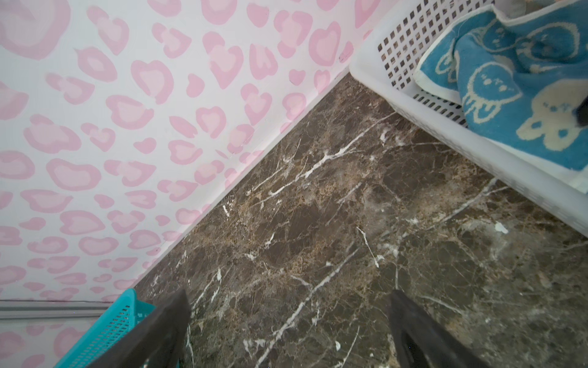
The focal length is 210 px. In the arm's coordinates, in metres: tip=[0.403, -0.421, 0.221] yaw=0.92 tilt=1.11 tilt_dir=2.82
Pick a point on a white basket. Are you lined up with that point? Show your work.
White basket: pixel (386, 59)
Going straight down, the gripper lands at: (377, 311)
Gap right in the picture ≈ 0.094 m
Gap up in the picture ≈ 0.285 m
Picture right, in the arm's axes = (cos(yaw), sin(yaw)) = (cos(0.92), sin(0.92)) = (0.606, 0.796)
Picture up, in the arm's axes = (-sin(yaw), cos(yaw)) = (-0.796, 0.606)
Move = gap right × picture right + gap up × picture up = 0.094 × (0.606, 0.796) + 0.285 × (-0.796, 0.606) = (-0.170, 0.248) m
Target = tip + move = (0.403, -0.421) + (-0.170, 0.248) = (0.233, -0.173) m
Distance to move = √((-0.170)² + 0.248²) = 0.301 m
Lined up (within 0.02 m)? 0.301 ≥ 0.02, so no
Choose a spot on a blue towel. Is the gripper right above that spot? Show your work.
Blue towel: pixel (509, 68)
Going straight down, the gripper lands at: (377, 311)
Gap right in the picture ≈ 0.203 m
Gap up in the picture ≈ 0.221 m
Picture right, in the arm's axes = (cos(yaw), sin(yaw)) = (cos(0.92), sin(0.92)) = (0.606, 0.796)
Picture up, in the arm's axes = (-sin(yaw), cos(yaw)) = (-0.796, 0.606)
Move = gap right × picture right + gap up × picture up = 0.203 × (0.606, 0.796) + 0.221 × (-0.796, 0.606) = (-0.053, 0.296) m
Target = tip + move = (0.403, -0.421) + (-0.053, 0.296) = (0.350, -0.125) m
Distance to move = √((-0.053)² + 0.296²) = 0.301 m
Lined up (within 0.02 m)? 0.301 ≥ 0.02, so no
